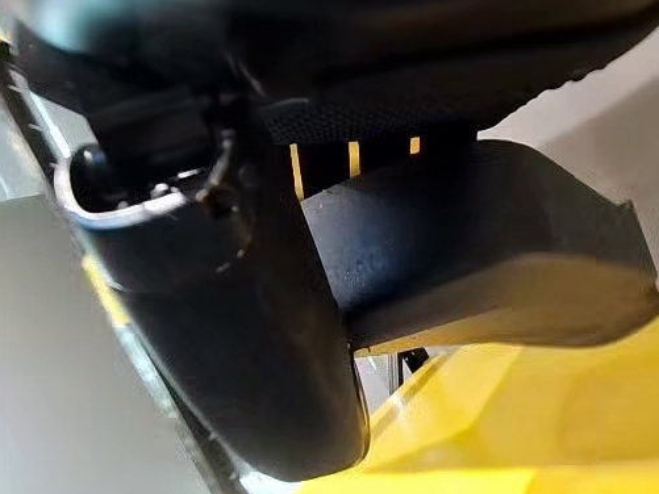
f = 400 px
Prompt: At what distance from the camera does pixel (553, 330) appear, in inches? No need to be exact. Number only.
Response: 4

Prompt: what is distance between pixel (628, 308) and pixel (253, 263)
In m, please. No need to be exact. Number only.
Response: 0.10

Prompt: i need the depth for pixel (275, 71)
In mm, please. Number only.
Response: 49

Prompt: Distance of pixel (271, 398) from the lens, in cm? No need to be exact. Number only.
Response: 7

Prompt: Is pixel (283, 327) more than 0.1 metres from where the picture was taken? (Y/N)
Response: N

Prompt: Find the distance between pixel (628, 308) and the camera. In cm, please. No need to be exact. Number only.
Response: 10

